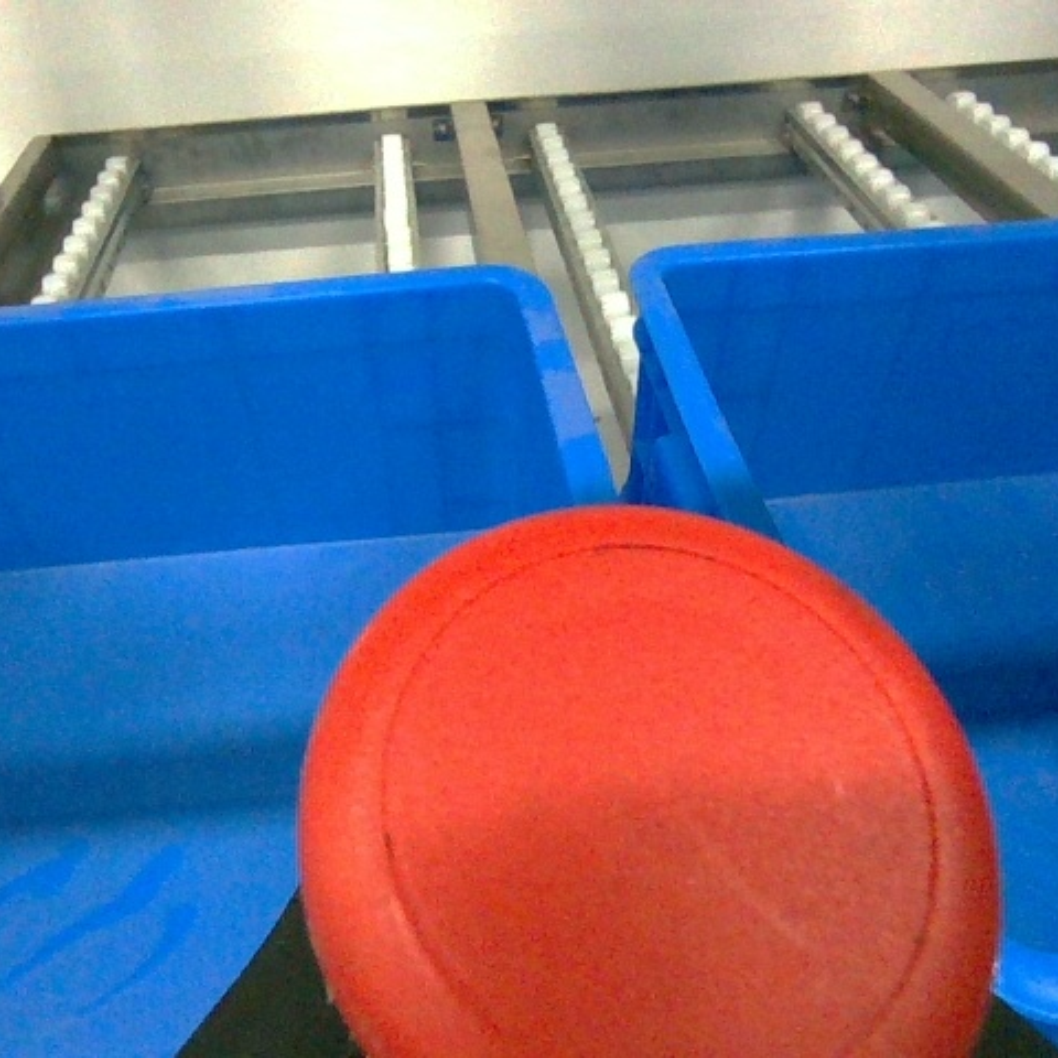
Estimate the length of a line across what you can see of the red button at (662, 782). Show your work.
Real size ≈ 5.2 cm
Endpoints: (303, 782), (979, 782)
Size in pixels = 979 - 303 = 676 px
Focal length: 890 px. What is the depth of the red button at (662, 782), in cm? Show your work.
Depth = focal length × real size / size in pixels = 890 × 5.2 / 676 = 6.8 cm
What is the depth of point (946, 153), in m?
0.841
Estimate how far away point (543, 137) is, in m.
0.916
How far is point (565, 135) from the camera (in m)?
0.949
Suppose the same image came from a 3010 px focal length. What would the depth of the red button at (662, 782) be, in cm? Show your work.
Depth = focal length × real size / size in pixels = 3010 × 5.2 / 676 = 23.2 cm
